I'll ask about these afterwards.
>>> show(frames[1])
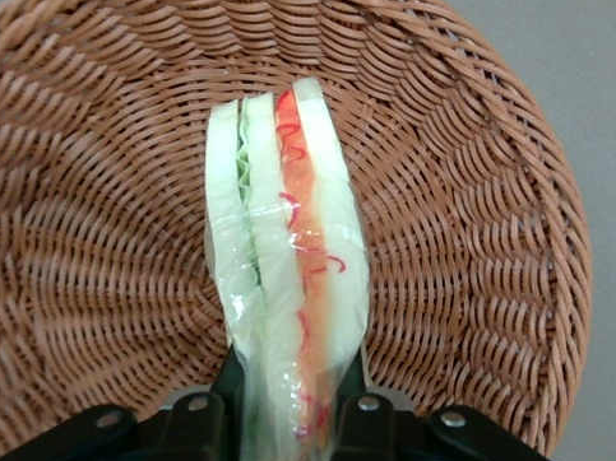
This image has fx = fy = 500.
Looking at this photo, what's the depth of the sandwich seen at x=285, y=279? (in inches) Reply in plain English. About 5.7in.
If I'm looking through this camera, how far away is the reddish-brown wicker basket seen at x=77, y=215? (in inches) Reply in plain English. Around 9.5in.
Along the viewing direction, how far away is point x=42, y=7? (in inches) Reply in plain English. It's about 7.2in away.
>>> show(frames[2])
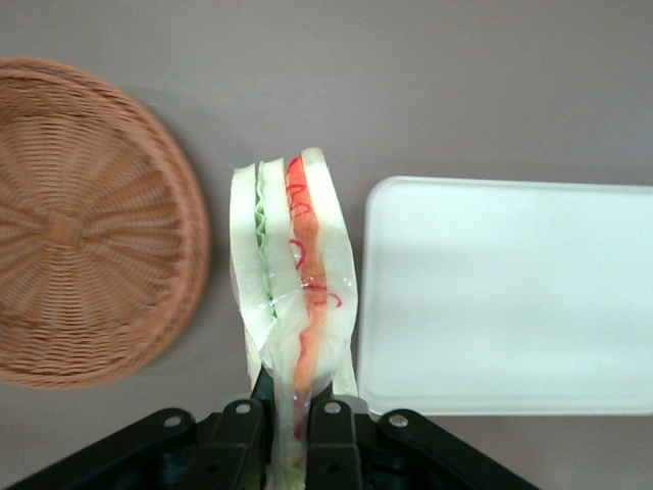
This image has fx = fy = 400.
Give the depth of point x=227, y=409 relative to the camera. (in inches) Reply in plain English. Roughly 4.6in from the viewpoint.
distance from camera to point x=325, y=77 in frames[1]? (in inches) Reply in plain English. Approximately 9.0in.
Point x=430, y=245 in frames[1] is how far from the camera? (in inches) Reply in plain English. Approximately 9.3in.
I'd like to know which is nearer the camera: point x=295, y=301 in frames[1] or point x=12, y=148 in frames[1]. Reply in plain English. The closer one is point x=295, y=301 in frames[1].
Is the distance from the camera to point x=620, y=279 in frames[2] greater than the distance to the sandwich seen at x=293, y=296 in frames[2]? Yes
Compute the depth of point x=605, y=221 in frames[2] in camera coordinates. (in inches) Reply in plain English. It's about 16.8in away.
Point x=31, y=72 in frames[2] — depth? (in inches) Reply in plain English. 12.4in or so.
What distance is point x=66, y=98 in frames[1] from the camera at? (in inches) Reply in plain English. 8.8in, roughly.
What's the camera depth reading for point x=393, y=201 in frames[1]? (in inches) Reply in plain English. Maybe 9.2in.
